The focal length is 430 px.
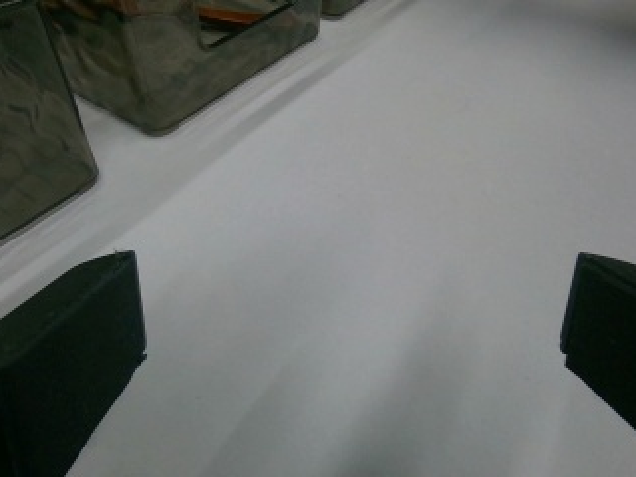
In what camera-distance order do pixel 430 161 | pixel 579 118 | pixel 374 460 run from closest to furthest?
pixel 374 460, pixel 430 161, pixel 579 118

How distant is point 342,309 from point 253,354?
0.036 metres

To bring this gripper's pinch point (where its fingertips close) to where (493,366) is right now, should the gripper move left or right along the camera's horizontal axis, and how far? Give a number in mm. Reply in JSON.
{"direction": "right", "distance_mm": 51}

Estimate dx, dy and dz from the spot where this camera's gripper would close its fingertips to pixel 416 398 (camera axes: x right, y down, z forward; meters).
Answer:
(0.023, 0.044, 0.024)

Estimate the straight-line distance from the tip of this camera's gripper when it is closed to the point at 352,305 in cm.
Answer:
4.9

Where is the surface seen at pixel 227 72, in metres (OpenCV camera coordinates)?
(-0.048, -0.088, 0.229)

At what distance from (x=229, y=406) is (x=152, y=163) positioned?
121 millimetres

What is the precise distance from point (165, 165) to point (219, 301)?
0.080 metres

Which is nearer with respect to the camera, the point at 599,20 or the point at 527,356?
the point at 527,356

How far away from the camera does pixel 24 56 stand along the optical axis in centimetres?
13.9

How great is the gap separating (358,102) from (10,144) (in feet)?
0.557

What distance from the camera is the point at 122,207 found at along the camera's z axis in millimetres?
181

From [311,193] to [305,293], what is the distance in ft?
0.174

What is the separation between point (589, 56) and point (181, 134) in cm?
28.9

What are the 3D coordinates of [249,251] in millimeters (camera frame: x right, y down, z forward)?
(-27, 5, 172)

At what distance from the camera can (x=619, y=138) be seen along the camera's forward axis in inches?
9.67

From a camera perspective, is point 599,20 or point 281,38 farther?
point 599,20

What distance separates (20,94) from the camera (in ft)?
0.471

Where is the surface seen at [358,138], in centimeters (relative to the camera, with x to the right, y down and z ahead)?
(2.1, -5.2, 22.5)

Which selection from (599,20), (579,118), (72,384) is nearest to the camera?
(72,384)

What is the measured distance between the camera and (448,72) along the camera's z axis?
0.278 meters

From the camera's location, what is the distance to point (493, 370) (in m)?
0.146

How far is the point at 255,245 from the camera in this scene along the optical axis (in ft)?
0.571

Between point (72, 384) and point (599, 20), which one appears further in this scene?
point (599, 20)

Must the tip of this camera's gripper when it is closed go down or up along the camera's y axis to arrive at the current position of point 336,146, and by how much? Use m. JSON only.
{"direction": "up", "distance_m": 0.055}

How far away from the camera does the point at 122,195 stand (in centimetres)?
18.6

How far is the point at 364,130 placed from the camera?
9.09 inches
